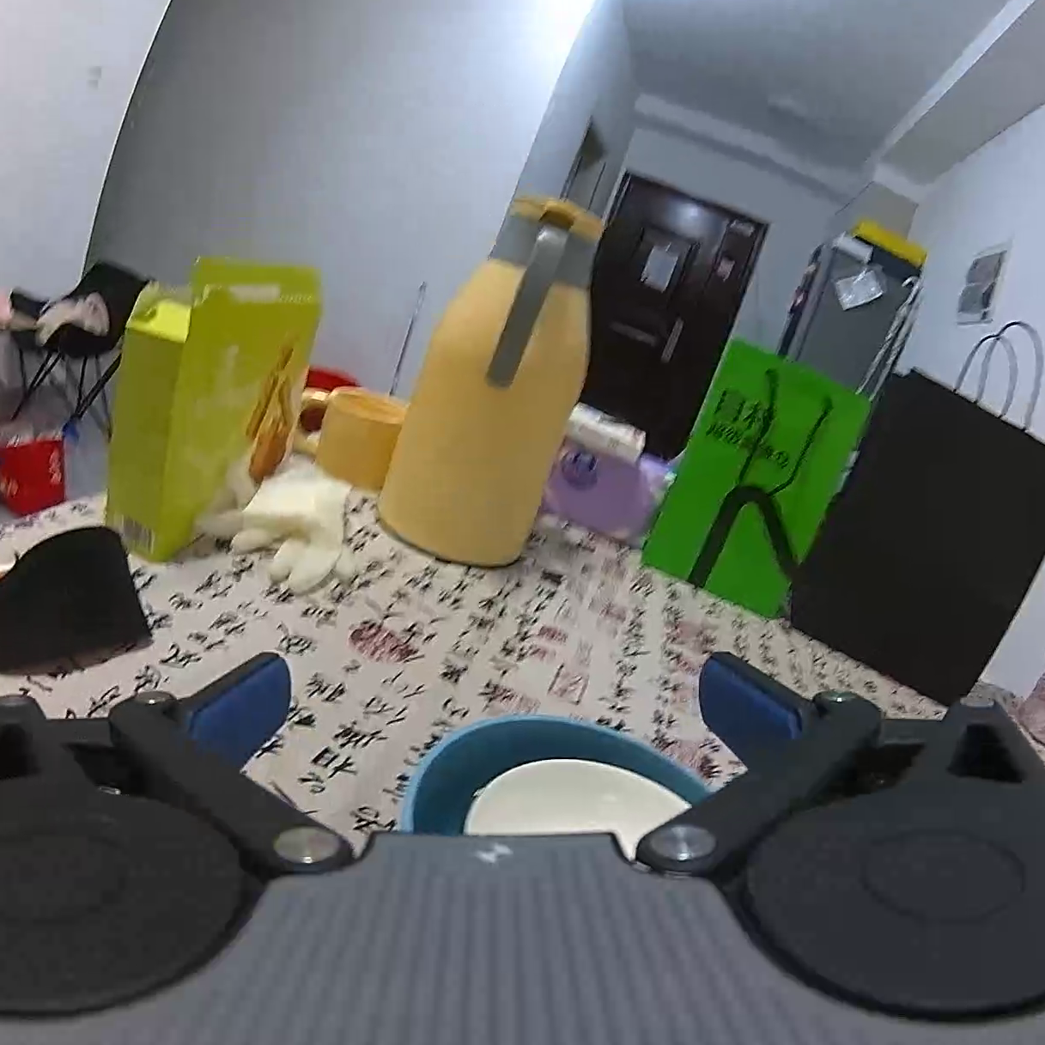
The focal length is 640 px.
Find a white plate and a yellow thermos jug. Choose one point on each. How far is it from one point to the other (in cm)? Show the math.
White plate: at (554, 794), depth ≈ 25.0 cm
Yellow thermos jug: at (501, 376), depth ≈ 49.9 cm
Offset in the image plane ≈ 22.2 cm
Depth offset = 49.9 - 25.0 = 24.9 cm
Distance = sqrt(offset in the image plane^2 + depth offset^2) = sqrt(22.2^2 + 24.9^2) = 33.4 cm
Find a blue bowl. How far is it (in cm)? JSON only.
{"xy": [473, 756], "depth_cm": 25.6}
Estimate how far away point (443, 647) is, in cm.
44.2
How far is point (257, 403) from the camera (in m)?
0.477
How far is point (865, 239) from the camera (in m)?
2.861
